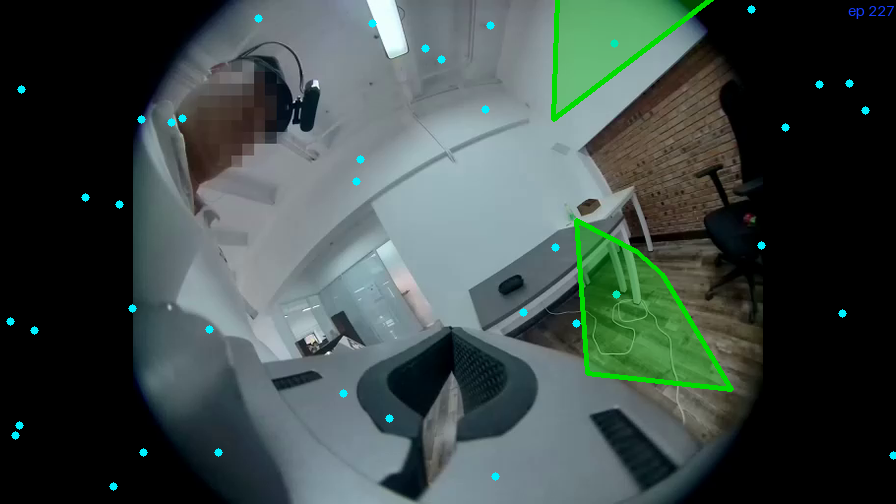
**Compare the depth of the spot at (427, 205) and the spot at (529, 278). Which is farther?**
The spot at (427, 205)

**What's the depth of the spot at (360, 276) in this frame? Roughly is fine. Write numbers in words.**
Three hundred forty-four centimetres

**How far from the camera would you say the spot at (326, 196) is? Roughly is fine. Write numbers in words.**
One hundred forty-eight centimetres

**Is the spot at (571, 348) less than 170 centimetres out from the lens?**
Yes

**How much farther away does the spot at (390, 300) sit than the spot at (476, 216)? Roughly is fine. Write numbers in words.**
One hundred ninety-seven centimetres

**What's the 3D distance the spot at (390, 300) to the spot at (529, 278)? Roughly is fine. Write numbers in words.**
Three hundred thirty-eight centimetres

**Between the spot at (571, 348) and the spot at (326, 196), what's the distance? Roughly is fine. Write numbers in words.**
Three hundred four centimetres

